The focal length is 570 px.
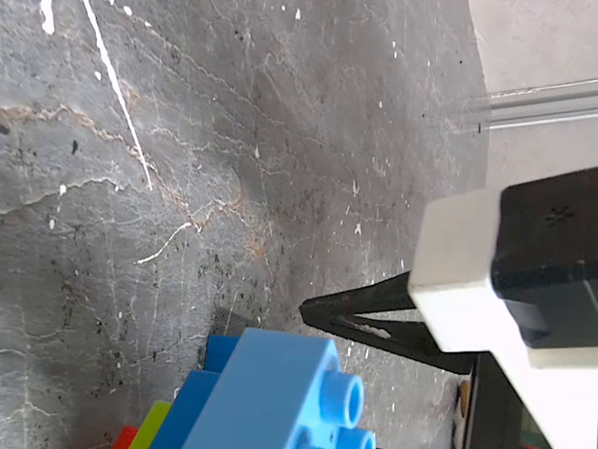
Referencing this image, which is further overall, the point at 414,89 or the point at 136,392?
the point at 414,89

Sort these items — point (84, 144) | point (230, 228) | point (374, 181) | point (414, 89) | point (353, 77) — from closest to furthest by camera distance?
1. point (84, 144)
2. point (230, 228)
3. point (353, 77)
4. point (374, 181)
5. point (414, 89)

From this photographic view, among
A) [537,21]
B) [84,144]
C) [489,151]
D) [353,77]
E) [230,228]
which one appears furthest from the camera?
[489,151]

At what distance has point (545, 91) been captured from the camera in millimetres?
897

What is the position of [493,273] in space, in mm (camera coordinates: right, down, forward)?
(44, 12, 147)

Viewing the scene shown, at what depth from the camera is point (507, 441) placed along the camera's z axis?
0.20 m

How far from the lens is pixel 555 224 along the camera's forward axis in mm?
149

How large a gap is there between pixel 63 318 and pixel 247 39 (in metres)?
0.14

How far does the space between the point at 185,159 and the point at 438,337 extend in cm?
10.0

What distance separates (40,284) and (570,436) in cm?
15.9

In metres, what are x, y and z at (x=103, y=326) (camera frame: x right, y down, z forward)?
(-0.059, 0.028, 0.159)

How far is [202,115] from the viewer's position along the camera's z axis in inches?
8.39

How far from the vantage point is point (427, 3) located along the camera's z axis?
535 mm

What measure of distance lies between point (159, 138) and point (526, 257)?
0.11 metres

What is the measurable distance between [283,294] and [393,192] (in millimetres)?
194

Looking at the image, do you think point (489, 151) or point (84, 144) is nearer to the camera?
point (84, 144)

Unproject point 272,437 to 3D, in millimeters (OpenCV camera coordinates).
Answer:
(-5, 34, 94)

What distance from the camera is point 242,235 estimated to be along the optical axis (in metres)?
0.24

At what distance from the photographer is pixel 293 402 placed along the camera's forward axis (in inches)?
3.87

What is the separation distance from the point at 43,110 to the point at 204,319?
96mm

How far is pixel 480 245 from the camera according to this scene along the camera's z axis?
6.05 inches

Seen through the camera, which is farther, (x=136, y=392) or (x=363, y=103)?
(x=363, y=103)

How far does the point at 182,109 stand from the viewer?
202mm
